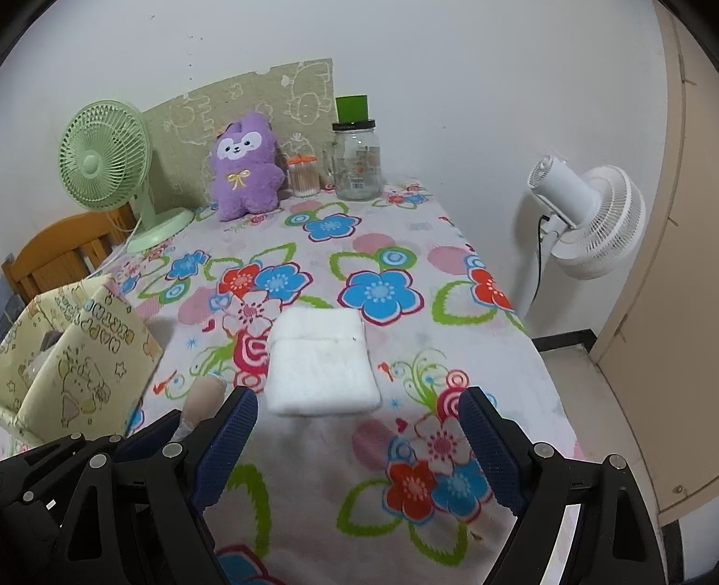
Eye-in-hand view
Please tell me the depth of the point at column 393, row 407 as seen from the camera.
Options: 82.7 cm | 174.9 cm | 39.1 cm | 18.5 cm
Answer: 18.5 cm
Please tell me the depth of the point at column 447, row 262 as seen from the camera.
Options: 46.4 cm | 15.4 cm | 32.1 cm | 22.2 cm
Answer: 32.1 cm
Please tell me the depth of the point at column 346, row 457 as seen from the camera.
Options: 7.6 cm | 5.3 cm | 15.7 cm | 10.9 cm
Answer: 15.7 cm
